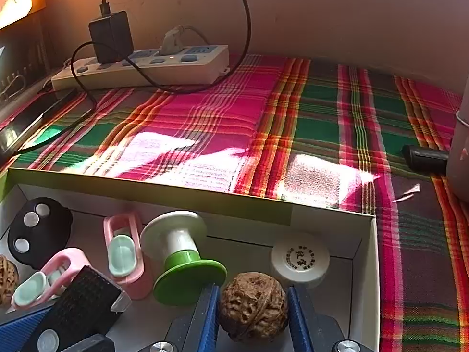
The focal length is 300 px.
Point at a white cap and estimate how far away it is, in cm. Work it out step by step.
Pixel: (299, 257)
Edge pixels: (271, 253), (329, 264)
Apparent span = √((329 − 271)² + (264 − 253)²) = 59 px
Physical span ≈ 2.6 cm
Distance = focal length × physical span ÷ apparent span = 300 × 2.6 ÷ 59 = 13.2 cm
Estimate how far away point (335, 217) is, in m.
0.128
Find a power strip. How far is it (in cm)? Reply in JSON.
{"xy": [198, 63], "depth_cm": 28.5}
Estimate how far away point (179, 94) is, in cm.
28.7
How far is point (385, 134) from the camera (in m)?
0.234
